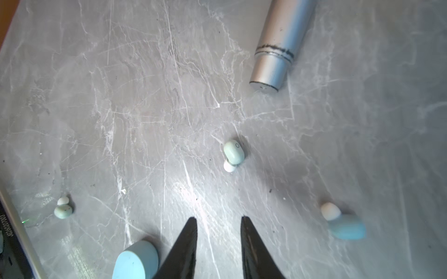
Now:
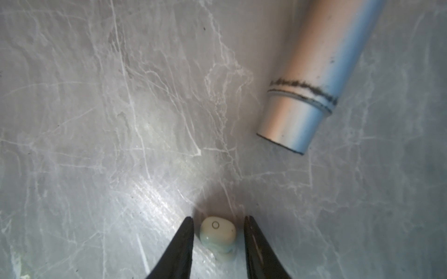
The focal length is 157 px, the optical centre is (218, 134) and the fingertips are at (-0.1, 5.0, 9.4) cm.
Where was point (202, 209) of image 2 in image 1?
[221, 141]
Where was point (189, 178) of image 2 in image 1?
[213, 122]
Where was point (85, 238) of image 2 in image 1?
[155, 164]
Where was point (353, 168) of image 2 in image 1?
[324, 103]
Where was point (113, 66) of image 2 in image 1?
[170, 63]
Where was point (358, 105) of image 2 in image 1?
[323, 59]
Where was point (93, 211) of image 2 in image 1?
[159, 148]
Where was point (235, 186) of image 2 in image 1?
[241, 124]
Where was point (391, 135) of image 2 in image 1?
[351, 76]
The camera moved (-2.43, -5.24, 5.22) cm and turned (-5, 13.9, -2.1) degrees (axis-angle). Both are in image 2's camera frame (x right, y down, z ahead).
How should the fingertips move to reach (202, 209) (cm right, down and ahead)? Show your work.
Match in image 1: (221, 141)
Lens distortion: small
With the camera's turn undone = (221, 141) rotated by (5, -13.9, 2.1) degrees = (182, 127)
Shift in y = 127 - 209 = -82 px
Pixels from centre = 127 - 134 = -7 px
Depth = (focal length · move down - pixels from centre · move ahead) / shift = (157 · (-5.24) - (-7) · 5.22) / (-82) = (-822.68 - (-36.54)) / (-82) = -786.14 / (-82) = 9.6 cm
Right of the camera ≈ -0.9 cm
Down from the camera ≈ 4.3 cm
Offset = (right, down, depth) - fingertips = (-0.9, 4.3, 9.6) - (-0.1, 5.0, 9.4) = (-0.8, -0.7, 0.2) cm
Would the fingertips close on that exact spot? yes
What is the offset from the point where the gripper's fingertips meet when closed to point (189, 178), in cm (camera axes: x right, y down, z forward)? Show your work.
Match in image 1: (213, 122)
Lens distortion: small
With the camera's turn undone = (213, 122) rotated by (5, -13.9, 2.1) degrees = (174, 106)
Shift in y = 106 - 178 = -72 px
Pixels from centre = 106 - 134 = -28 px
Depth = (focal length · move down - pixels from centre · move ahead) / shift = (157 · (-5.24) - (-28) · 5.22) / (-72) = (-822.68 - (-146.16)) / (-72) = -676.52 / (-72) = 9.4 cm
Right of the camera = (x - centre x) · depth / focal length = (189 - 218) · 9.4 / 157 = -1.7 cm
Down from the camera = (y - centre y) · depth / focal length = (178 - 134) · 9.4 / 157 = 2.6 cm
Offset = (right, down, depth) - fingertips = (-1.7, 2.6, 9.4) - (-0.1, 5.0, 9.4) = (-1.6, -2.4, 0.0) cm
Would the fingertips close on that exact spot? no
